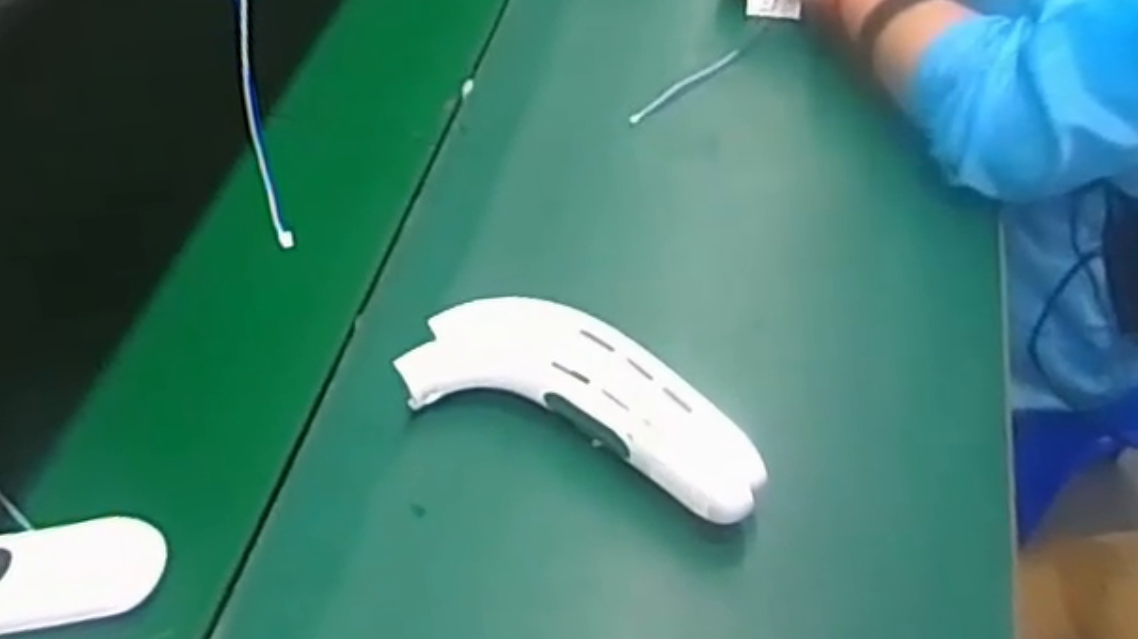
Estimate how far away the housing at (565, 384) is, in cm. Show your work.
Edge pixels: (407, 351), (766, 485)
Real size ~ 20.9 cm
Size in the image = sqrt((766 - 407)**2 + (485 - 351)**2) = 383 px
Focal length ~ 1120 px
Distance = focal length * real size / size in the image = 1120 * 20.9 / 383 = 61.1 cm
